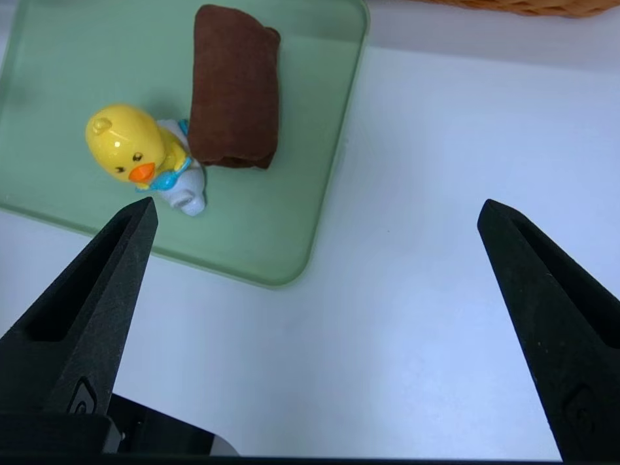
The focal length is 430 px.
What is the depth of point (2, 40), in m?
0.484
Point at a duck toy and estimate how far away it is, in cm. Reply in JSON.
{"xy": [137, 143], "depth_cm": 30.2}
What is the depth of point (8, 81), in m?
0.468
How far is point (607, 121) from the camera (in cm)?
32.2
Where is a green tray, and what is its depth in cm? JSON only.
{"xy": [100, 51], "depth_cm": 44.2}
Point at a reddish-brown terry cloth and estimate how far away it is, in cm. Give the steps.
Position in the image: (233, 129)
Edges: (193, 84), (278, 89)
Apparent size = √((278 − 193)² + (89 − 84)²) = 85 px
Physical size ≈ 7.0 cm
Distance from the camera = focal length × physical size ÷ apparent size = 430 × 7.0 ÷ 85 = 35.4 cm
